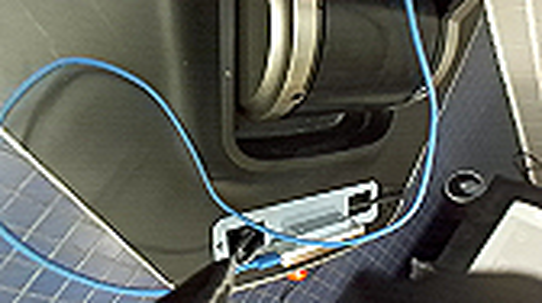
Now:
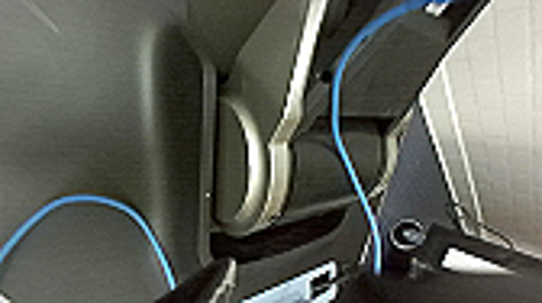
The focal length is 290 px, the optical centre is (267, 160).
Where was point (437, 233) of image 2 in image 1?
[500, 185]
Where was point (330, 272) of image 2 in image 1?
[371, 192]
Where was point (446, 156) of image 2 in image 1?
[520, 101]
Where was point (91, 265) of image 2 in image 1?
[116, 144]
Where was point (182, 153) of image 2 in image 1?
[201, 29]
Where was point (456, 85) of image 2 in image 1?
out of view
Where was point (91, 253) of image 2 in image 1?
[115, 131]
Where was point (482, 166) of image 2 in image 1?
out of view
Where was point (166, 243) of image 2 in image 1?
[190, 131]
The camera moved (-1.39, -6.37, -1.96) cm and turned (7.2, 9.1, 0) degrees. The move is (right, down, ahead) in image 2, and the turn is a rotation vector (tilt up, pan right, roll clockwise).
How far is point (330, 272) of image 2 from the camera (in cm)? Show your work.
Same point in image 1: (371, 192)
Lens distortion: small
With the camera's turn undone = (371, 192) rotated by (-7.2, -9.1, 0) degrees = (323, 227)
Parallax in y = 227 - 272 = -45 px
Pixels from centre = 227 - 160 = 67 px
Depth = (focal length * move down - pixels from centre * move ahead) / parallax = (290 * (-6.37) - 67 * (-1.96)) / (-45) = (-1847.3 - (-131.32)) / (-45) = -1715.98 / (-45) = 38.1 cm
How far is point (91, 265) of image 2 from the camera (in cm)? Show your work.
Same point in image 1: (116, 144)
Lens distortion: small
With the camera's turn undone = (116, 144) rotated by (-7.2, -9.1, 0) degrees = (51, 181)
Parallax in y = 181 - 265 = -84 px
Pixels from centre = 181 - 160 = 21 px
Depth = (focal length * move down - pixels from centre * move ahead) / parallax = (290 * (-6.37) - 21 * (-1.96)) / (-84) = (-1847.3 - (-41.16)) / (-84) = -1806.14 / (-84) = 21.5 cm
